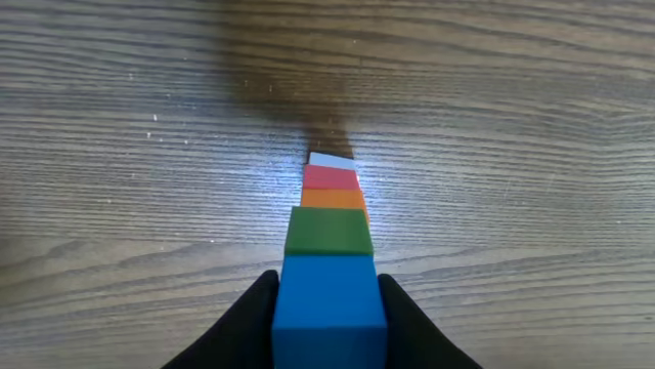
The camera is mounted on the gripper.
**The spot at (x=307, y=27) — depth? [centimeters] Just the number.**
16.8

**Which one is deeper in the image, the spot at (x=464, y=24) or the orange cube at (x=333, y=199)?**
spot at (x=464, y=24)

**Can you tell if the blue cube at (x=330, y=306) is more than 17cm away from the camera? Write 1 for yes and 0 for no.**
0

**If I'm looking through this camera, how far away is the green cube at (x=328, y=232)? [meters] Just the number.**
0.106

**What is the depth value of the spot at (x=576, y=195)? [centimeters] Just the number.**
20.8

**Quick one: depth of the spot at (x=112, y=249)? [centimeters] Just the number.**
21.5

